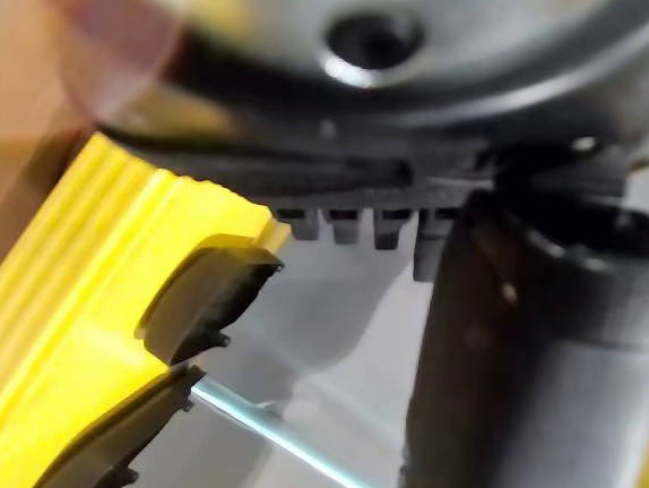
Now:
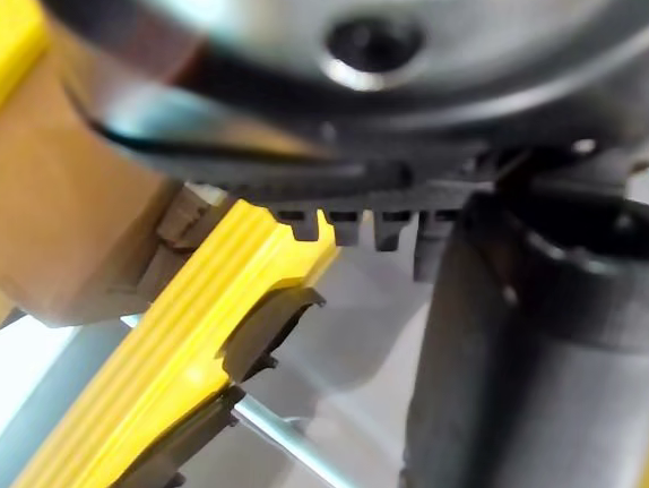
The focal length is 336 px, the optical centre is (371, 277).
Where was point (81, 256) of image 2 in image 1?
out of view
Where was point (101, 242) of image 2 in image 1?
out of view
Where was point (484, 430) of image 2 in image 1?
on the gripper
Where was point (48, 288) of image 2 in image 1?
out of view
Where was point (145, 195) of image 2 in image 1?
[37, 139]
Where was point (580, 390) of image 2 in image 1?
moved
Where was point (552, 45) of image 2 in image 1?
moved
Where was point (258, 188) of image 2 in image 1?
on the gripper
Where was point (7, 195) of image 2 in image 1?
out of view
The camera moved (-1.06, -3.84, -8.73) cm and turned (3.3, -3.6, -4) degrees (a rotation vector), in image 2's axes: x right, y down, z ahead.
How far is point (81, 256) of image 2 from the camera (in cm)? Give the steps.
In image 1: out of view, so can't triangulate
Estimated depth ≈ 49.8 cm
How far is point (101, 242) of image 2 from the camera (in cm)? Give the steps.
In image 1: out of view, so can't triangulate
Estimated depth ≈ 49.6 cm
